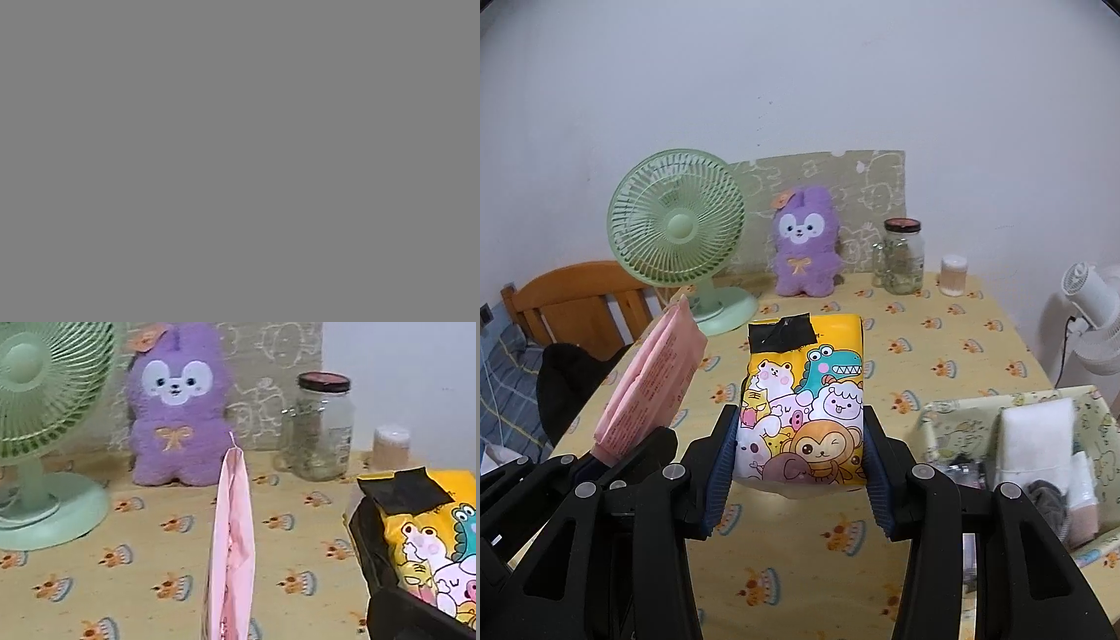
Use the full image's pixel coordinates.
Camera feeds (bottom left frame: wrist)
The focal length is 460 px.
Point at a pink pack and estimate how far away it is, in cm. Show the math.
Pixel: (232, 573)
Endpoints: (203, 602), (251, 608)
Apparent size = √((251 − 203)² + (608 − 602)²) = 48 px
Real size ≈ 1.1 cm
Depth = focal length × real size / apparent size = 460 × 1.1 / 48 = 10.5 cm
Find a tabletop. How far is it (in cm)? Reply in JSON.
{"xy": [30, 618], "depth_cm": 39.0}
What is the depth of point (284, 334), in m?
0.624
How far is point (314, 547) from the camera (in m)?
0.485
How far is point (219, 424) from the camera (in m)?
0.594
